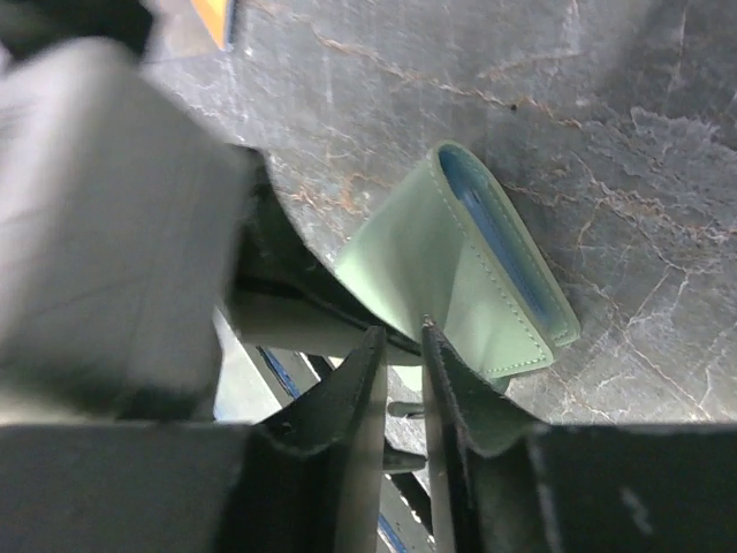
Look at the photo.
- What is the distance between the camera and the surface at (x=306, y=21)? Answer in millimetres. A rough figure will do. Write numbers in words.
- Two hundred twenty-one millimetres.
- Which is farther away in this picture, the surface at (x=616, y=504) or the surface at (x=200, y=27)?
- The surface at (x=200, y=27).
- Measure the surface at (x=257, y=207) to the surface at (x=426, y=313), straight line. Answer in millimetres. A rough figure will do. Write numbers in words.
- Eighty-six millimetres.
